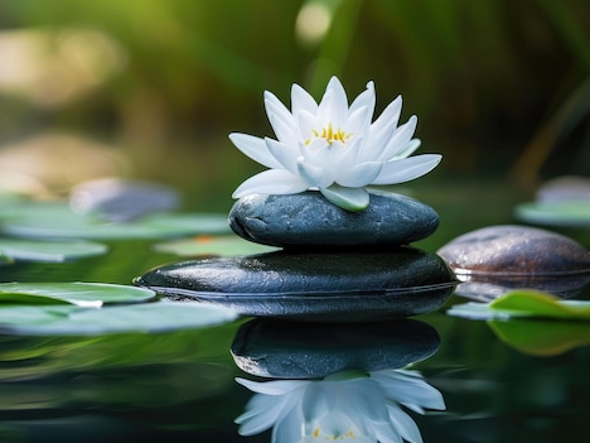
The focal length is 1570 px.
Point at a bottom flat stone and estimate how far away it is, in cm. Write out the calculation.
Location: (313, 284)
Edge pixels: (134, 282), (454, 284)
Size in pixels = √((454 − 134)² + (284 − 282)²) = 320 px
Real size ≈ 16.1 cm
Depth = focal length × real size ÷ size in pixels = 1570 × 16.1 ÷ 320 = 79.0 cm
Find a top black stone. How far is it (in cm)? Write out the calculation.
Location: (332, 221)
Edge pixels: (228, 218), (438, 221)
Size in pixels = √((438 − 228)² + (221 − 218)²) = 210 px
Real size ≈ 10.7 cm
Depth = focal length × real size ÷ size in pixels = 1570 × 10.7 ÷ 210 = 80.0 cm
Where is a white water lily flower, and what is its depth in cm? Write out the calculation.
Location: (332, 148)
Edge pixels: (238, 148), (440, 155)
Size in pixels = √((440 − 238)² + (155 − 148)²) = 202 px
Real size ≈ 10.3 cm
Depth = focal length × real size ÷ size in pixels = 1570 × 10.3 ÷ 202 = 80.1 cm
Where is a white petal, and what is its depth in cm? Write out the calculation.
Location: (271, 183)
Edge pixels: (233, 192), (304, 182)
Size in pixels = √((304 − 233)² + (192 − 182)²) = 72 px
Real size ≈ 3.7 cm
Depth = focal length × real size ÷ size in pixels = 1570 × 3.7 ÷ 72 = 80.7 cm
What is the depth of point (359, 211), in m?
0.805
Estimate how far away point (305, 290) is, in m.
0.783
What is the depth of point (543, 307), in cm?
71.3
